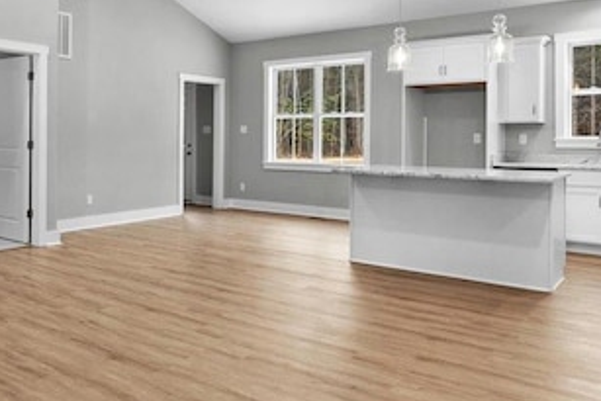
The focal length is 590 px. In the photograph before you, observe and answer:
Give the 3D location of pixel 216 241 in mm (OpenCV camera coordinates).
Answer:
(-966, 451, 6675)

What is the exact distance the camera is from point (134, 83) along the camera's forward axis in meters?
7.66

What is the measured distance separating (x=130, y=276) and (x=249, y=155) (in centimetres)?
494

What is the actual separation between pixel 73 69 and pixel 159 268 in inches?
121

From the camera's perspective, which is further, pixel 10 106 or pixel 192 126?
pixel 192 126

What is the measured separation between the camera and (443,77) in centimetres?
766

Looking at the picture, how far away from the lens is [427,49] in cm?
771

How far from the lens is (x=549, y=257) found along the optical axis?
5.08m

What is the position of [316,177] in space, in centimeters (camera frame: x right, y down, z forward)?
(18, -37, 908)

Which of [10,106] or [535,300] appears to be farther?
[10,106]

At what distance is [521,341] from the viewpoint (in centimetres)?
387

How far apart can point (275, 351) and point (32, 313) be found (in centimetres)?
165

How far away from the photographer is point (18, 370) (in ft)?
9.46

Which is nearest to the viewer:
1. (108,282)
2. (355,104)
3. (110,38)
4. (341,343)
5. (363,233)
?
(341,343)

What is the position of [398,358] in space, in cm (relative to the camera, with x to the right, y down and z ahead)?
(48, 83, 344)

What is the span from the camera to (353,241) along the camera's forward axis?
5804mm

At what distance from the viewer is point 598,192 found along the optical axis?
6.72m

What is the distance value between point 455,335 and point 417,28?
5.21 meters

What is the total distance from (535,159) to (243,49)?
452 centimetres

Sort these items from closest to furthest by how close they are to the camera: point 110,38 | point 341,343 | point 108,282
point 341,343 < point 108,282 < point 110,38

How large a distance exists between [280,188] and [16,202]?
4.30m

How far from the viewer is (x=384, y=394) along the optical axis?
296 centimetres

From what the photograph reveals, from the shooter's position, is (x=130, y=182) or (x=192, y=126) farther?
(x=192, y=126)
